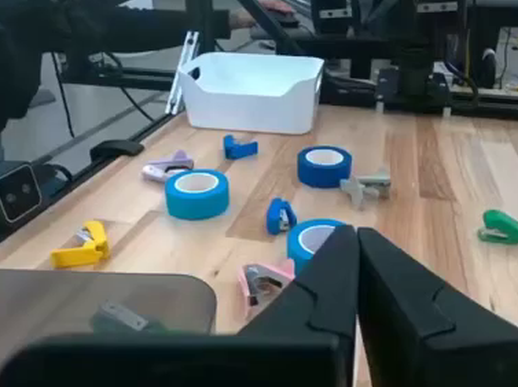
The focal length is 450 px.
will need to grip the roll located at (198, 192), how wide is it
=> 5.8 centimeters
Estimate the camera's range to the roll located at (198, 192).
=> 42.6 centimeters
